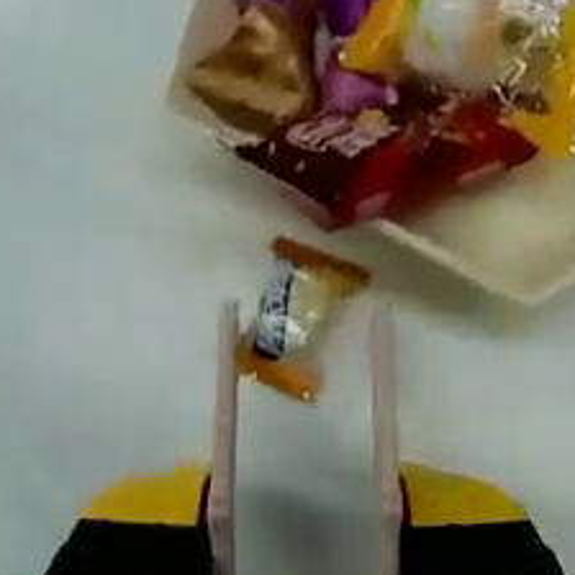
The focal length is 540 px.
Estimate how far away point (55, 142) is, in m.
0.205
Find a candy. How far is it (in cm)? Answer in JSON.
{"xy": [278, 352], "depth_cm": 14.0}
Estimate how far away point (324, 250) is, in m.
0.159
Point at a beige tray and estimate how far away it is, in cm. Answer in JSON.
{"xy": [522, 237], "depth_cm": 14.3}
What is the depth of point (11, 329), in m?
0.170
